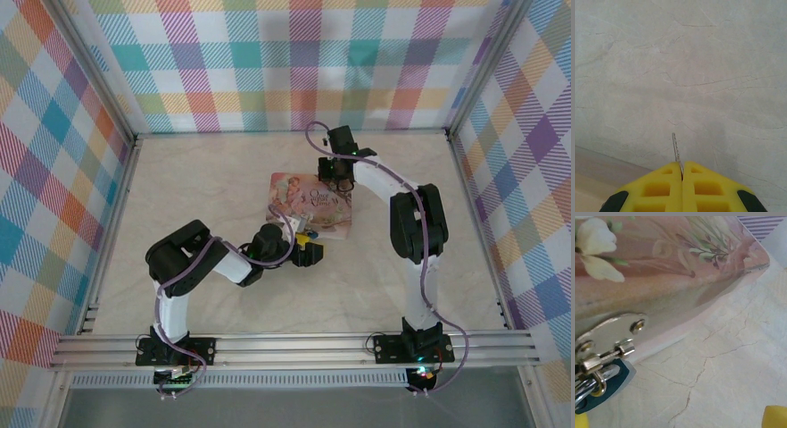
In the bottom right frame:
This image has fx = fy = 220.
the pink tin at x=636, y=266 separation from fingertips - 6.3 centimetres
